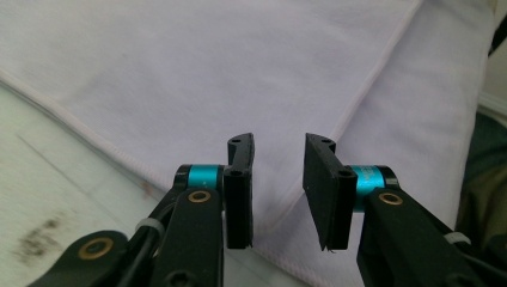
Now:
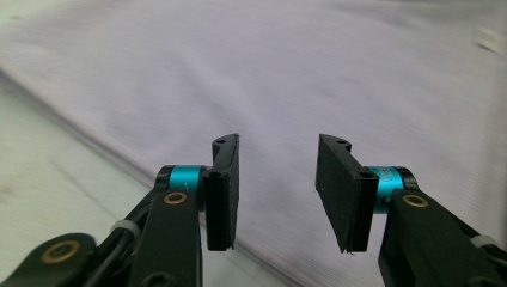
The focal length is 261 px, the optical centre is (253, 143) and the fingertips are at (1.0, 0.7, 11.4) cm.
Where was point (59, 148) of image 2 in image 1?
[26, 123]
